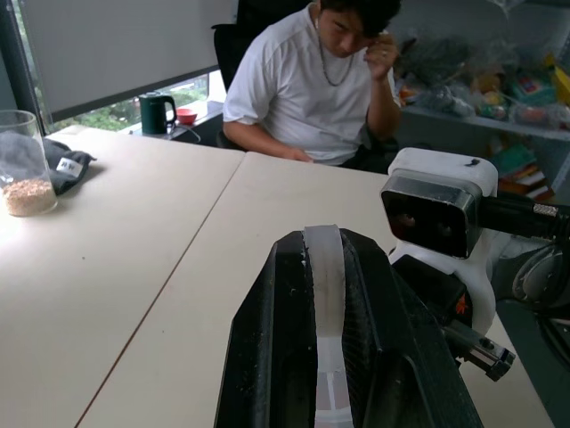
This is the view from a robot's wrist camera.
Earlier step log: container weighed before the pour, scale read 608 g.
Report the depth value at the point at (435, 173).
0.159m
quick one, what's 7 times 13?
It's 91
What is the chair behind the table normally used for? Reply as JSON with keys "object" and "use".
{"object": "chair", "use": "sitting on"}
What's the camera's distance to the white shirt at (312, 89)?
0.967m
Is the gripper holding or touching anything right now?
No, the gripper doesn't appear to be holding or touching anything.
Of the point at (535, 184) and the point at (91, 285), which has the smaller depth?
The point at (91, 285)
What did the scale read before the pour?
608 g
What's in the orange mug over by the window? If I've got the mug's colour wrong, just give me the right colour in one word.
Green
